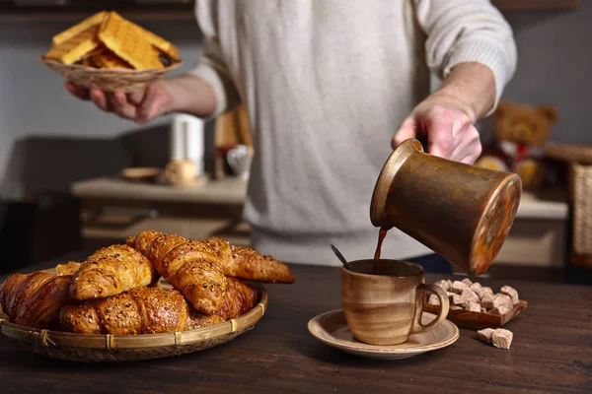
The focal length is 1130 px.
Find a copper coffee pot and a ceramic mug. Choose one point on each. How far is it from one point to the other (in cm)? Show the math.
Copper coffee pot: pixel (447, 206), depth ~ 104.1 cm
Ceramic mug: pixel (387, 300), depth ~ 109.9 cm
Difference across the image ~ 10.6 cm
Depth difference = 109.9 - 104.1 = 5.8 cm
Straight-line distance = sqrt(difference across the image**2 + depth difference**2) = sqrt(10.6**2 + 5.8**2) = 12.1 cm
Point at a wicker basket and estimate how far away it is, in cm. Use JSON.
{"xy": [109, 76], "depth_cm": 148.6}
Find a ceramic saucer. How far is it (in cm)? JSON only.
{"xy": [412, 347], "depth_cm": 109.0}
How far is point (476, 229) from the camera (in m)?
1.02
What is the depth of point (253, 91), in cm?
170.3
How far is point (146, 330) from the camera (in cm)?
108.8
